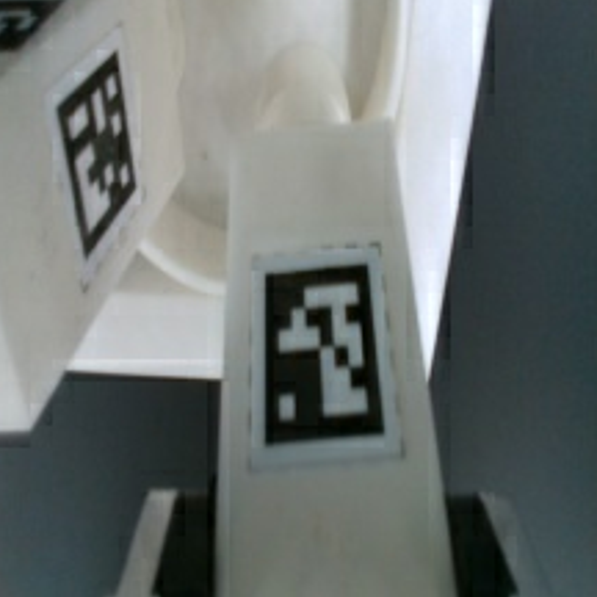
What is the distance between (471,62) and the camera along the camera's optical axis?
0.398ft

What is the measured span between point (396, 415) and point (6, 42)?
0.081m

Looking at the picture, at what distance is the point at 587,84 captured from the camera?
15.2 centimetres

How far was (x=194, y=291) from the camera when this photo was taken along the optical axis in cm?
14.9

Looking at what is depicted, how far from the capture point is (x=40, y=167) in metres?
0.083

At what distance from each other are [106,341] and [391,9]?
0.370 ft

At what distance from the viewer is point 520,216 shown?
16.8 cm

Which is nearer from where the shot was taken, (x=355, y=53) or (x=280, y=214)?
(x=280, y=214)

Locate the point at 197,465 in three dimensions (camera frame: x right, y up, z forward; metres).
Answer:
(-0.049, -0.046, 0.215)

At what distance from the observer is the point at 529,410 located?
19.9cm

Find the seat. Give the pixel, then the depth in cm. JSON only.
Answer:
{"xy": [84, 150], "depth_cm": 9.3}

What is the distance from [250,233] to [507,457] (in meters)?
0.171

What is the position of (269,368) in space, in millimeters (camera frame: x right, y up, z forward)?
(-5, -7, 77)

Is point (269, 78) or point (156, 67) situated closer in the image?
point (156, 67)

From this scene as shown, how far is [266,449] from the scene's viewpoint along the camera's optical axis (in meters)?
0.072

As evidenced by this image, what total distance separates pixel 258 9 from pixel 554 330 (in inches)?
5.61

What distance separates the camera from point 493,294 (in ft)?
0.590

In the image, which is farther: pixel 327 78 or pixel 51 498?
pixel 51 498
